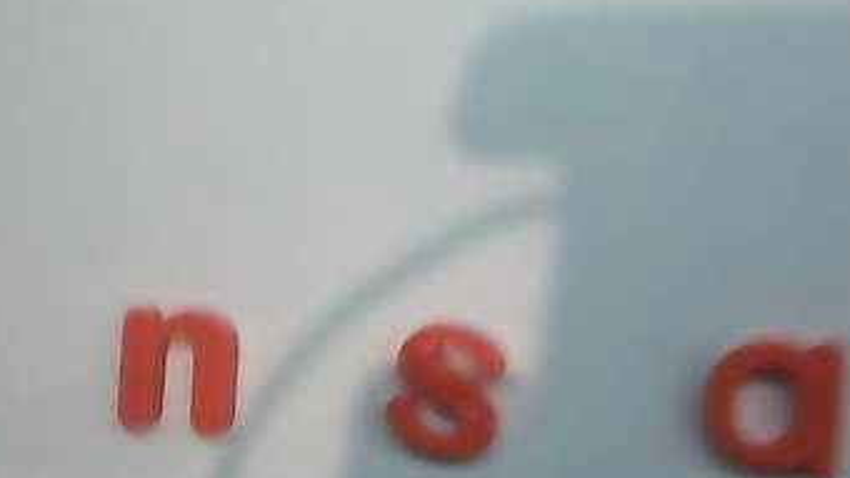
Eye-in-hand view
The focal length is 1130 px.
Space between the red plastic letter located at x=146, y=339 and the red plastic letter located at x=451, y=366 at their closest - 0.03 metres
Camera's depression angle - 77°
